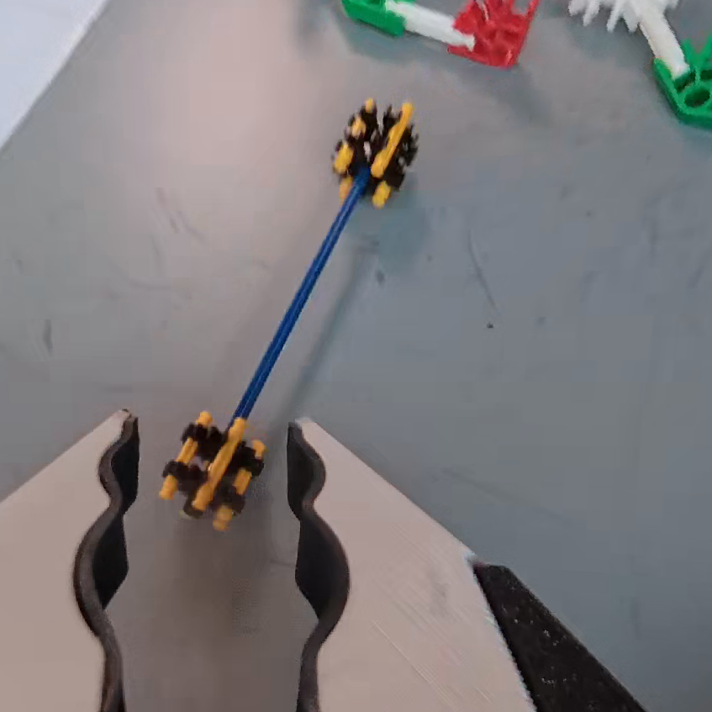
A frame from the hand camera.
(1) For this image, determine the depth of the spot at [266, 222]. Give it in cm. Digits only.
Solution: 23.0
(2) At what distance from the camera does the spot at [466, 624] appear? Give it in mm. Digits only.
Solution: 85
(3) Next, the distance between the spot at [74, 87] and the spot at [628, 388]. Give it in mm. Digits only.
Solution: 213
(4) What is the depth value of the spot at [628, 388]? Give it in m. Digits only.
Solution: 0.204
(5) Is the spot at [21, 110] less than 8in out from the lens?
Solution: no
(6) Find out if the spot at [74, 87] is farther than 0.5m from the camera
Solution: no
